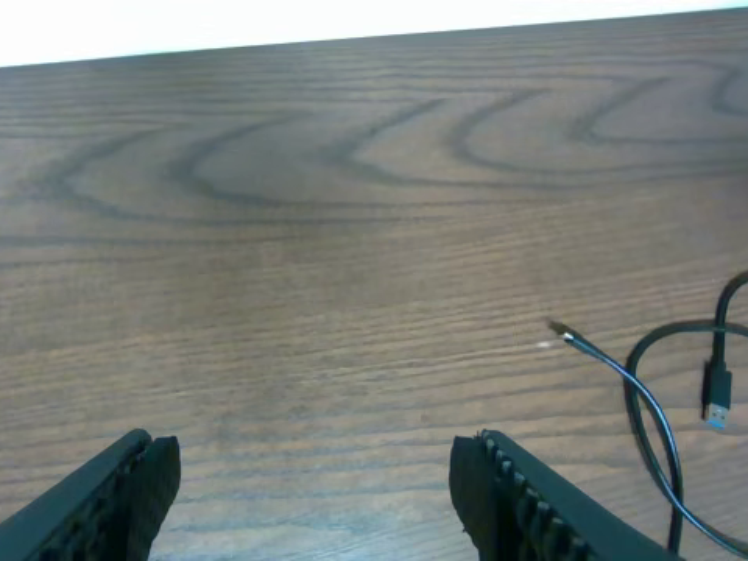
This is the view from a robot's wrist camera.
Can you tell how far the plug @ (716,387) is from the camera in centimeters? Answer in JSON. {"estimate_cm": 34.6}
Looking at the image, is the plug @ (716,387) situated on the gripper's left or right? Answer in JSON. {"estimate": "right"}
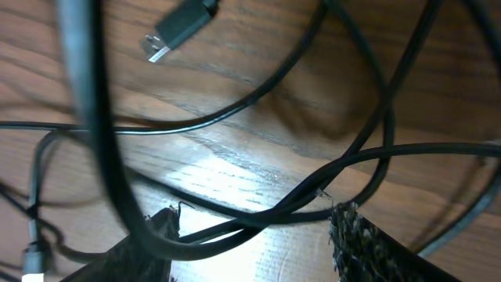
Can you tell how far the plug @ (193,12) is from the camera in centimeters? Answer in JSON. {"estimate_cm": 12.2}
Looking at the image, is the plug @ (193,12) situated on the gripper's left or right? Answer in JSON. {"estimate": "left"}
